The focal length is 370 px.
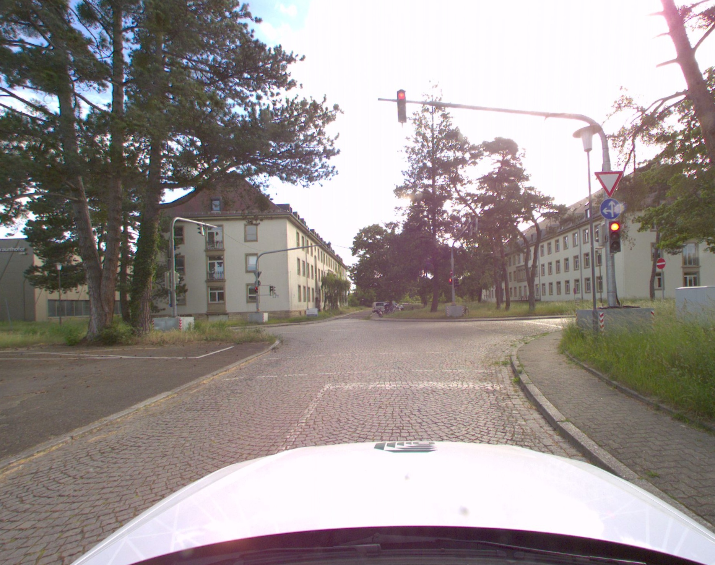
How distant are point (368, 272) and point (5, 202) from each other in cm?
4338

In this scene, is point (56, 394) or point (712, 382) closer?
point (712, 382)

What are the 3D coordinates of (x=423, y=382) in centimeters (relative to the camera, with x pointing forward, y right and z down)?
(694, 130, 189)

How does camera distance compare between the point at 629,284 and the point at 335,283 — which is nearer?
the point at 629,284

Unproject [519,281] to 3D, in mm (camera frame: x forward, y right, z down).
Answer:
(76259, 34972, -265)

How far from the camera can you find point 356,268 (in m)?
52.8

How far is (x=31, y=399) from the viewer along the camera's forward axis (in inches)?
283

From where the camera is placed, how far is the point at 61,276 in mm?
38217

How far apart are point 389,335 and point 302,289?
113ft

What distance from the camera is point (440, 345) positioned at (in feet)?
41.9

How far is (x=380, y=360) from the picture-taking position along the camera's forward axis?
9602mm

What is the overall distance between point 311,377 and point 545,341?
8710 mm

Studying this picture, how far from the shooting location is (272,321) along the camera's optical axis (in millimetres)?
35543

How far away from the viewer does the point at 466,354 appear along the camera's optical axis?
10394 mm

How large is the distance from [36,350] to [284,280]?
2954cm

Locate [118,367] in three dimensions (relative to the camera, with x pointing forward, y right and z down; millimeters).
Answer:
(10374, -6157, 2223)

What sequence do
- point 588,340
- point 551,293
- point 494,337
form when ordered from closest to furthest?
point 588,340 → point 494,337 → point 551,293

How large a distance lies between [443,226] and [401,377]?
31.3m

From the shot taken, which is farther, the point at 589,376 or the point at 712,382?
the point at 589,376

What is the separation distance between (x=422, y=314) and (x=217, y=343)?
24.7 meters

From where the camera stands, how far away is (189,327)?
19.4m

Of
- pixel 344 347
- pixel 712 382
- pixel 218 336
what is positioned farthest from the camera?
pixel 218 336

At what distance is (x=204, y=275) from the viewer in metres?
45.0
